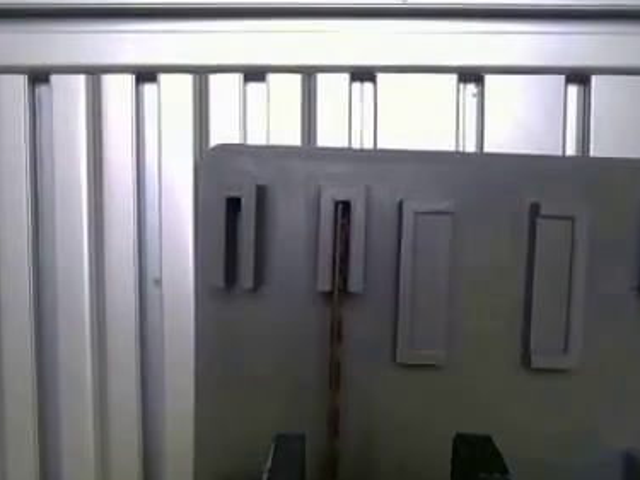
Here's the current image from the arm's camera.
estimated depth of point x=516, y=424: 24.4 cm
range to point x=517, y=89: 24.8 cm
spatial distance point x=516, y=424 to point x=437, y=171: 9.7 cm
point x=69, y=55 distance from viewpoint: 25.0 cm
